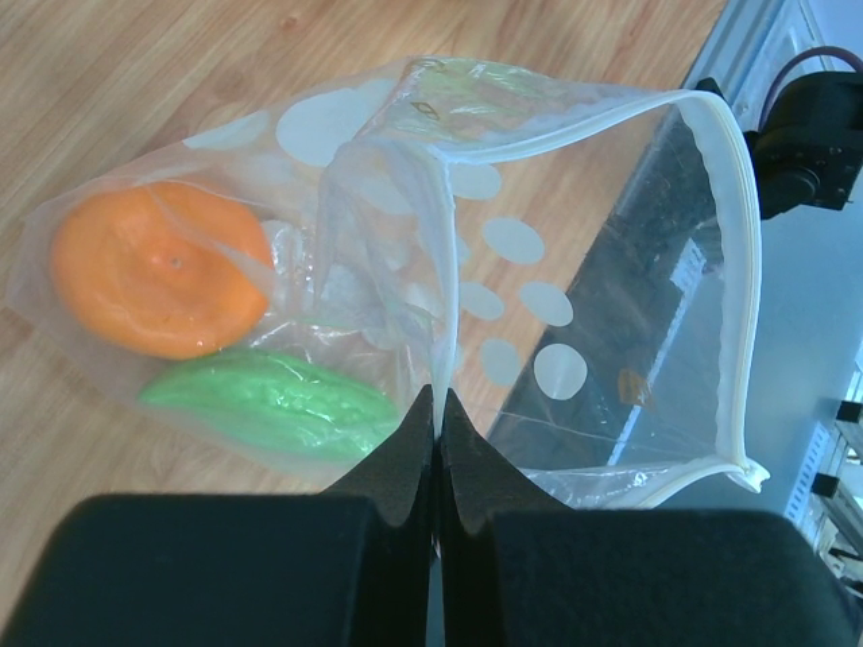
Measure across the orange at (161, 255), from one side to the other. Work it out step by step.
Actual span: about 7.6 cm
Opposite edges: (151, 355), (169, 182)
Span in pixels = sqrt((169 - 151)^2 + (355 - 182)^2) = 174 px
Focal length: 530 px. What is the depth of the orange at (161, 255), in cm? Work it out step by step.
Depth = focal length * actual span / span in pixels = 530 * 7.6 / 174 = 23.1 cm
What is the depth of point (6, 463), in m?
0.231
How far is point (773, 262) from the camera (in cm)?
57.9
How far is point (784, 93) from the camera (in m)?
0.378
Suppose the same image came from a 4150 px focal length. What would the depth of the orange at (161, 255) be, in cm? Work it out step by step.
Depth = focal length * actual span / span in pixels = 4150 * 7.6 / 174 = 181.3 cm
